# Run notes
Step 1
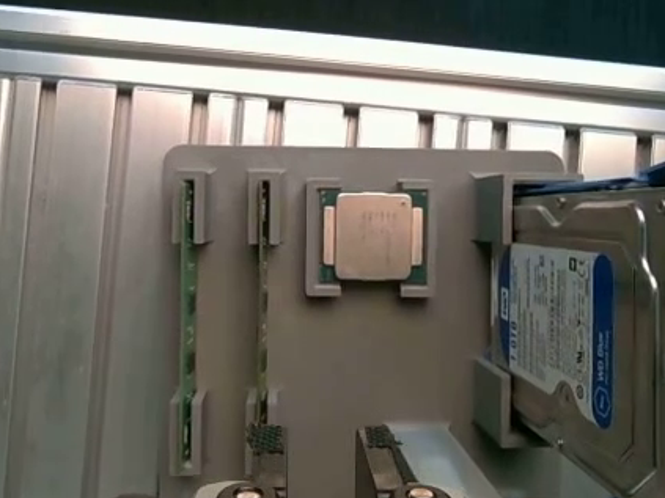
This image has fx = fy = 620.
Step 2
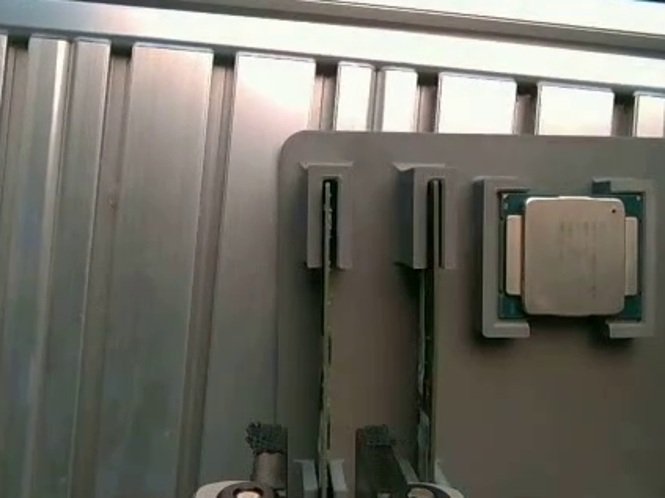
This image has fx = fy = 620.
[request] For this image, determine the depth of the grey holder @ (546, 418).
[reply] Around 9.7 inches
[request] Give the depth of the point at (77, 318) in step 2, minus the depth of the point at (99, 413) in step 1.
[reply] -3.4 inches
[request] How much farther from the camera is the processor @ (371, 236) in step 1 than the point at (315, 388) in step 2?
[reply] 2.7 inches
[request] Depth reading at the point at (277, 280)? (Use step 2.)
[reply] Around 9.4 inches
